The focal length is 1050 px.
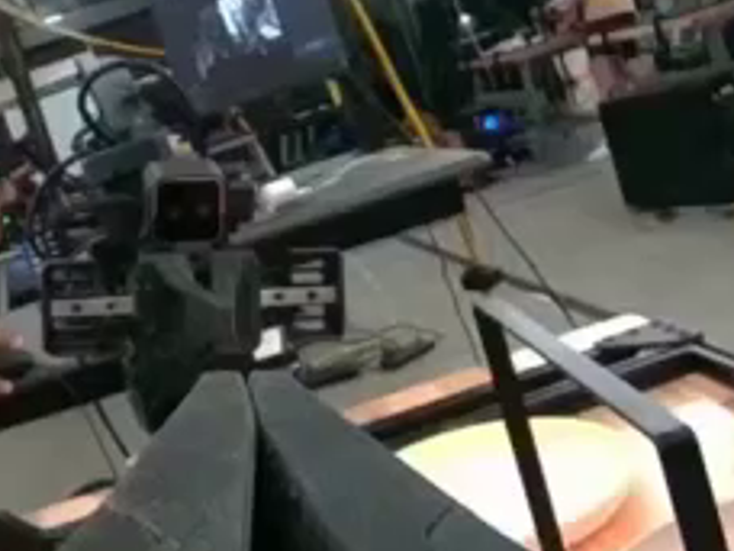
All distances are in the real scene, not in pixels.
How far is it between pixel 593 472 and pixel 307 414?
25.73 inches

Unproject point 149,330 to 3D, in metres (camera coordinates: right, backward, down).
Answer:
(-0.131, -0.615, 0.033)

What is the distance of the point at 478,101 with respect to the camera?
554.4 cm

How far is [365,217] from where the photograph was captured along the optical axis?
1.267m

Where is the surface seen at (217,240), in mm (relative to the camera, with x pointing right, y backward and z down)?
(-96, -660, -23)

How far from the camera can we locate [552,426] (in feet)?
2.661

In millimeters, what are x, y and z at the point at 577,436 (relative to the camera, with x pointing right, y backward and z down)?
(142, -780, 112)

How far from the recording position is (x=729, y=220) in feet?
14.384

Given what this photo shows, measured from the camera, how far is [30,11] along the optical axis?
4931 mm

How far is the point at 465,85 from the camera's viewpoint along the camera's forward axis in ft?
18.205

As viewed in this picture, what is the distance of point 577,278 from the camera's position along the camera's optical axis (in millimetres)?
4185

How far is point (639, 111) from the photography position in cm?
483.8

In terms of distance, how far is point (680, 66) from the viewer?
496.2 cm
